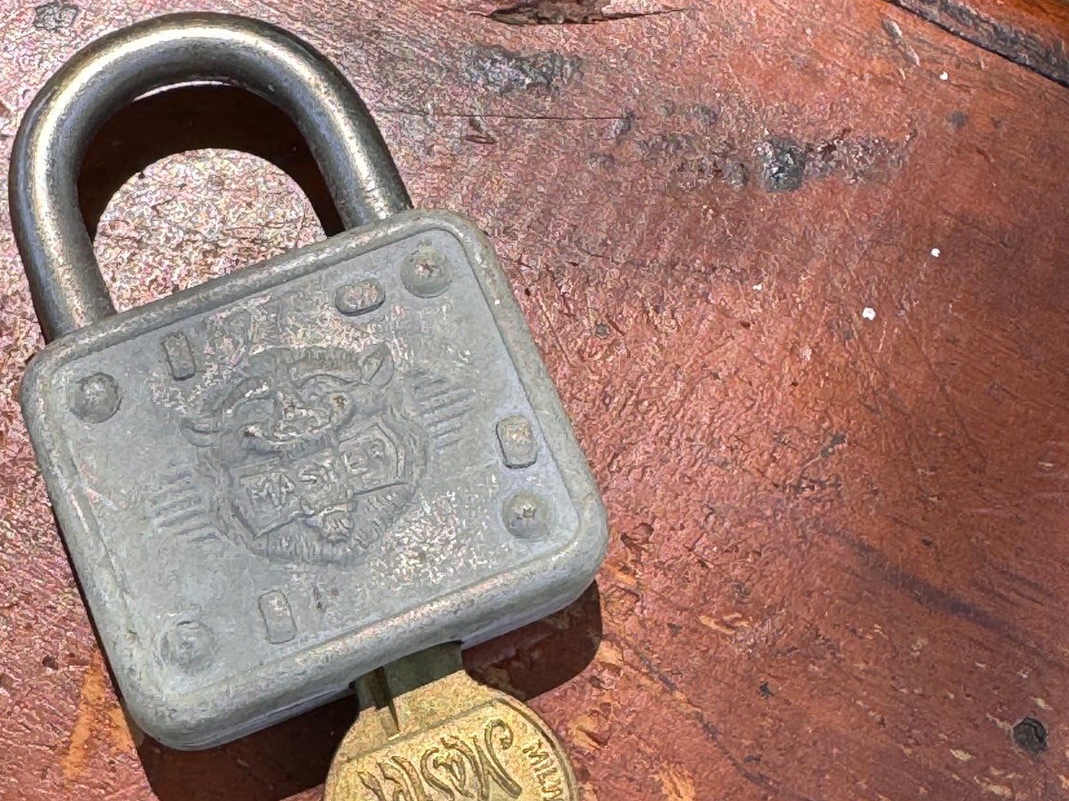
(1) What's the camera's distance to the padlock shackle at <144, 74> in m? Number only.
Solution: 0.179
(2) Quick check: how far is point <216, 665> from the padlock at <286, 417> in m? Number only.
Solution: 0.024
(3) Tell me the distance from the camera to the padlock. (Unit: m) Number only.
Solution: 0.174
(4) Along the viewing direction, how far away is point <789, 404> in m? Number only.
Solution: 0.194
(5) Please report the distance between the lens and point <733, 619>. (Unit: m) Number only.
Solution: 0.191
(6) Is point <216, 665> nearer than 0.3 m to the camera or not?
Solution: yes
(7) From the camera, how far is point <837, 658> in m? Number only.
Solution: 0.191
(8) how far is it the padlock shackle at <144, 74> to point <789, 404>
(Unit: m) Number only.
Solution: 0.073
